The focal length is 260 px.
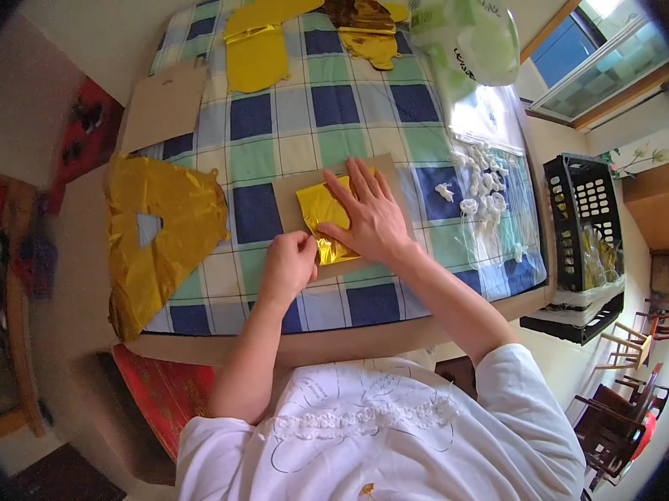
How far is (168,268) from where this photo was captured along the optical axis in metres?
0.36

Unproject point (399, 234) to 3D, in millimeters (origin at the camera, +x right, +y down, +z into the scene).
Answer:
(91, -22, 352)

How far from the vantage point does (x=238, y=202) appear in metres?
0.37

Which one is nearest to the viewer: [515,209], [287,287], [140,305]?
[287,287]

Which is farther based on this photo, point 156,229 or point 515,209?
point 515,209

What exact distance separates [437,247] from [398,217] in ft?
0.28

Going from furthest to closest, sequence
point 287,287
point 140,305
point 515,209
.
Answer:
point 515,209 > point 140,305 > point 287,287

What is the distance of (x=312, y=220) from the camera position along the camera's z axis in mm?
369

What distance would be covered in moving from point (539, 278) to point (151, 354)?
76.6cm

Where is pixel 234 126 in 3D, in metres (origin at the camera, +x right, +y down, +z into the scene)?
(-0.170, -0.212, 0.379)

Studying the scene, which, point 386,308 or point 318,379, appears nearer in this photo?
point 318,379

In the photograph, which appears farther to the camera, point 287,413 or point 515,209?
point 515,209

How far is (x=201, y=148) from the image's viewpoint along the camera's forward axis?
0.37 metres

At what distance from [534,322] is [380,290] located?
1.685 feet

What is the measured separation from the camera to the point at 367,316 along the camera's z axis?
0.37 m

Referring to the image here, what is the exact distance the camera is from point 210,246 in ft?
1.21

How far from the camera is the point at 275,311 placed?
11.51 inches

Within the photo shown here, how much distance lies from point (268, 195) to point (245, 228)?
0.204 feet

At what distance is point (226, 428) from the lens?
23.3cm

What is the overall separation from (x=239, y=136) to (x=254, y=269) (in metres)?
0.22

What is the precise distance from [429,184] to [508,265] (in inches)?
8.42

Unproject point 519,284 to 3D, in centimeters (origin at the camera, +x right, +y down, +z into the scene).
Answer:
(34.8, 6.4, 38.9)

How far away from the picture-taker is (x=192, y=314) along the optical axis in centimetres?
35.9
